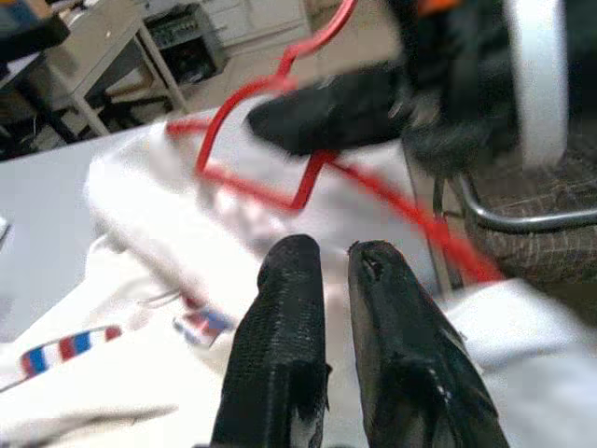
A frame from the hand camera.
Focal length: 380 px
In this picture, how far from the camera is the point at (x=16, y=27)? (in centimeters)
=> 88.5
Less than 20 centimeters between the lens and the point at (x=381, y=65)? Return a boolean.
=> true
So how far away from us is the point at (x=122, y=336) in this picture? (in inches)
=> 8.2
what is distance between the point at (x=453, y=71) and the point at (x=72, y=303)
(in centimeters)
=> 24.4
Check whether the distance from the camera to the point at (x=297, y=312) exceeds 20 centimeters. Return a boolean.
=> false
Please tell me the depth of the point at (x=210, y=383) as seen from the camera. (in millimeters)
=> 192
